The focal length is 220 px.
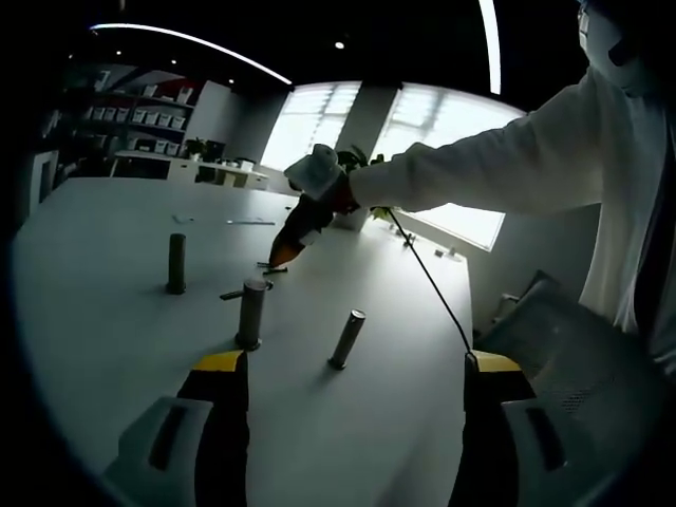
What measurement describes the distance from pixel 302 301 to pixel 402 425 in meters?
0.200

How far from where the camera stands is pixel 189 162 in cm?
202.5

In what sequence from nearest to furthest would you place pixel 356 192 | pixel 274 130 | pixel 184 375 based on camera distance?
pixel 184 375, pixel 356 192, pixel 274 130

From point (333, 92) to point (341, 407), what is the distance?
4016mm

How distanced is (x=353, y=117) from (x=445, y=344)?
321.0cm

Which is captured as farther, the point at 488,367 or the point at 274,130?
the point at 274,130

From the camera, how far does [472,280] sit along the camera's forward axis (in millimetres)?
2166

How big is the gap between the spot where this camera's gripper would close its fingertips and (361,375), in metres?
0.100

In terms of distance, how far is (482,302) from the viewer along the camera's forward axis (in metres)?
2.123

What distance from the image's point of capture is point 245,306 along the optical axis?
16.4 centimetres

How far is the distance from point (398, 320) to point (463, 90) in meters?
2.961

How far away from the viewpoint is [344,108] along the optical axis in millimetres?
2863

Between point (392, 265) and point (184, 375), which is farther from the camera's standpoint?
point (392, 265)

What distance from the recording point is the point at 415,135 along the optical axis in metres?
2.363

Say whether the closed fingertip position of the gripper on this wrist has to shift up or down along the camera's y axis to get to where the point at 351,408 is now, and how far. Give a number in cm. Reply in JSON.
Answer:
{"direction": "down", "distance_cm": 6.6}

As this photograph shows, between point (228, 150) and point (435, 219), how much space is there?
5.044 meters

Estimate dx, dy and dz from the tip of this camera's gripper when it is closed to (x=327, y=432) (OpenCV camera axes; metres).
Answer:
(-0.021, 0.068, 0.011)

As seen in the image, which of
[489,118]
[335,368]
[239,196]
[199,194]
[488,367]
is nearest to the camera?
[488,367]

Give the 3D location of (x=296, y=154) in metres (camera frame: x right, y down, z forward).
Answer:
(-0.945, -1.741, 3.400)

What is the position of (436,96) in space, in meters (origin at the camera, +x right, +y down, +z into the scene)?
(1.066, -2.046, 2.144)

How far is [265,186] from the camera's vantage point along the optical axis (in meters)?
3.135

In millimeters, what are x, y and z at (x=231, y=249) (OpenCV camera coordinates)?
(-211, -15, 351)

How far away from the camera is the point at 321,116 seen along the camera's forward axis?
3097mm

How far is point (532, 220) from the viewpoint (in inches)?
69.58

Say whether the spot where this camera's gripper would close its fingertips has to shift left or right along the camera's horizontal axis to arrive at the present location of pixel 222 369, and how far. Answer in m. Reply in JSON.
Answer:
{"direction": "left", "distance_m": 0.062}

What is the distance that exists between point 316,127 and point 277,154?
96.0 centimetres

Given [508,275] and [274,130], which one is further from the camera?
[274,130]
